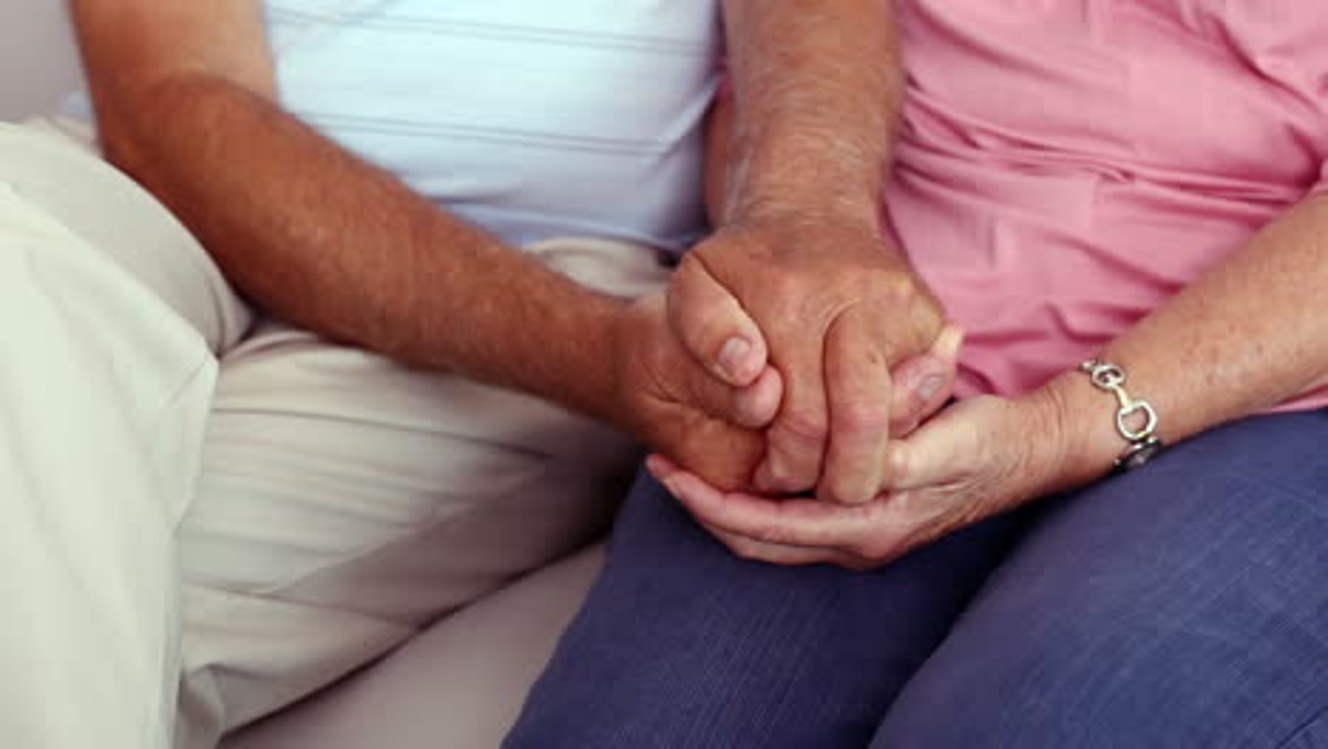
Find the depth of pixel 818,384. Use meters. A rough figure will do. Digits only.
Answer:
1.3
Checking: how far is the silver bracelet from my camera right now in meters? A rough figure will do. Digits only.
Answer:
1.3
Find the distance between pixel 1264,398 and the camera. Use meters. A rough figure will do. Digits only.
Answer:
1.3
Give the 3D distance separating pixel 492,313 and the silver bracelet @ 1127,415. Use meters. A rough figure will do. Digits only.
Answer:
0.3
How far would I have to move to get from pixel 818,384 to pixel 1213,304 in a straight line in meters? A rough figure will do. Digits only.
Answer:
0.2
How much distance separates the camera from pixel 1213,304 in meters? A rough figure will do. Digits only.
Answer:
1.3
